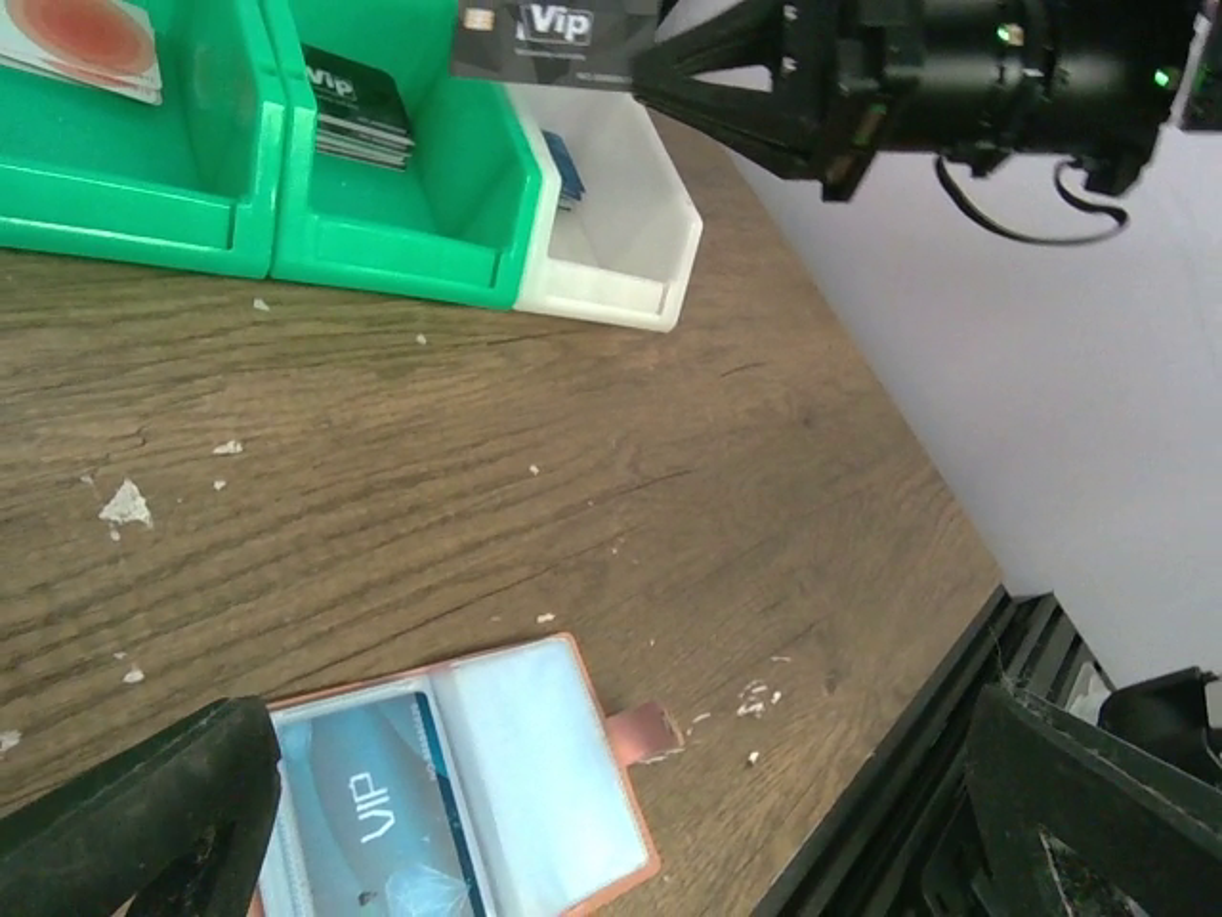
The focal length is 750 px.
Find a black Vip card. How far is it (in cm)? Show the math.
Location: (537, 42)
Edge pixels: (453, 45), (650, 45)
Span in pixels = 650 - 453 = 197 px
Physical span ≈ 7.9 cm
Distance from the camera = focal length * physical span / span in pixels = 750 * 7.9 / 197 = 30.1 cm
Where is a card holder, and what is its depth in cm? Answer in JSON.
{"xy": [455, 788], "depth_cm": 26.3}
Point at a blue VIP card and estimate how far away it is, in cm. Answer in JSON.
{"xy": [379, 845], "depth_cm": 23.9}
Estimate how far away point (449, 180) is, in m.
0.406
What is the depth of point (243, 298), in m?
0.321
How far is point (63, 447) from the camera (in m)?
0.250
